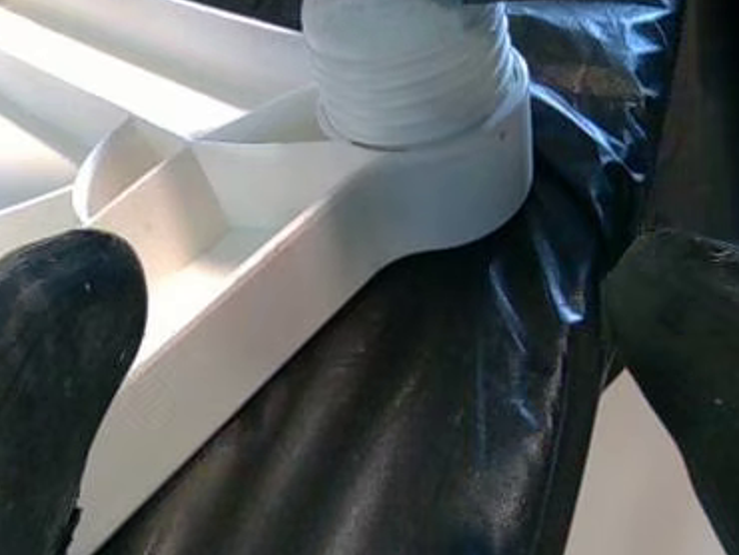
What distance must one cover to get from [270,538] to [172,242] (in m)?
0.081

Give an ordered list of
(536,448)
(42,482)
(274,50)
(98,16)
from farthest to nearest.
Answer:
(98,16), (274,50), (536,448), (42,482)

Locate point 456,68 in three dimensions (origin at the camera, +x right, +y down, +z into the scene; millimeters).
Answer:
(19, -46, 174)

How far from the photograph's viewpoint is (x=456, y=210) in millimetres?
198

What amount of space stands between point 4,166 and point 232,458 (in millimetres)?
147

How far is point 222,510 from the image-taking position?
0.171 m

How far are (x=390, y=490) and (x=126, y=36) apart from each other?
204 millimetres

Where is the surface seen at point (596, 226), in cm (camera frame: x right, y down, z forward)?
(5.7, -1.3, 20.6)

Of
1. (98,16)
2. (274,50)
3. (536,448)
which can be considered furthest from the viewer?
(98,16)

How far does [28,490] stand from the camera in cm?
7.0

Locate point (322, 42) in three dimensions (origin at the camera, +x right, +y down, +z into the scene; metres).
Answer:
(-0.010, -0.052, 0.174)

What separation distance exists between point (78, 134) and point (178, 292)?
84 mm

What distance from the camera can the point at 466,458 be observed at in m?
0.167

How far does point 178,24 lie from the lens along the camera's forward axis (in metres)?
0.262

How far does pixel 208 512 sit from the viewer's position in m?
0.171

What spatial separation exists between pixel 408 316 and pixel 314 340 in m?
0.023

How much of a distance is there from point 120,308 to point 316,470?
0.300 ft

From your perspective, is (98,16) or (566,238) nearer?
(566,238)

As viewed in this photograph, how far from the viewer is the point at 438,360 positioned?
0.601ft

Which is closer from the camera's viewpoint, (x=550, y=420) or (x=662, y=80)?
(x=550, y=420)

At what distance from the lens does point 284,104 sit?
0.678 ft

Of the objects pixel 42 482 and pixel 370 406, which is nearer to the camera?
pixel 42 482

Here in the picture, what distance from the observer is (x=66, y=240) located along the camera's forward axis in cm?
8.7
